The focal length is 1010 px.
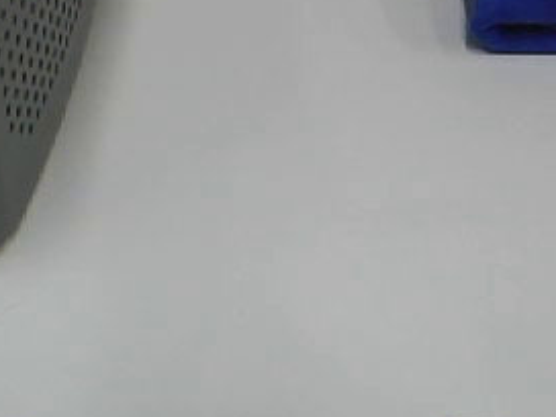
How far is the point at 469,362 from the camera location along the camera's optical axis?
436 millimetres

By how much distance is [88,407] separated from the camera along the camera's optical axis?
1.339ft

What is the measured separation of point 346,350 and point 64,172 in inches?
6.57

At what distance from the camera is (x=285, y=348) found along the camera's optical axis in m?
0.43

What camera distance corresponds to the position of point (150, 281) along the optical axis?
1.487 ft

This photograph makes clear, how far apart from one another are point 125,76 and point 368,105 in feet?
0.43

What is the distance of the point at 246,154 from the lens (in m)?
0.51

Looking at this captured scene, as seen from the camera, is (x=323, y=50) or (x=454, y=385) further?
(x=323, y=50)

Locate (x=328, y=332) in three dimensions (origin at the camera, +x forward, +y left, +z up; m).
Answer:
(0.441, -0.022, -0.054)

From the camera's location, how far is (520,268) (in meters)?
0.47

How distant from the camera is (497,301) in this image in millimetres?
458

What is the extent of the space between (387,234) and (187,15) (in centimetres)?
18.9

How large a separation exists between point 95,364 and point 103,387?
0.01 m

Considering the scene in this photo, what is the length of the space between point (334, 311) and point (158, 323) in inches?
3.08

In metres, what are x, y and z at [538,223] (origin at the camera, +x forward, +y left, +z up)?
(0.490, -0.124, -0.008)

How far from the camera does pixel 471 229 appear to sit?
485 mm

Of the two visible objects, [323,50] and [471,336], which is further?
[323,50]

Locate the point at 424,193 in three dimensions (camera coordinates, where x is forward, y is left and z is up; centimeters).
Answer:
(49.9, -7.1, 0.7)

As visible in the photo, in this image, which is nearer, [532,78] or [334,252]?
[334,252]

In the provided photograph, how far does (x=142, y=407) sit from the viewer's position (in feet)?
1.34

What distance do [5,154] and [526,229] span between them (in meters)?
0.24
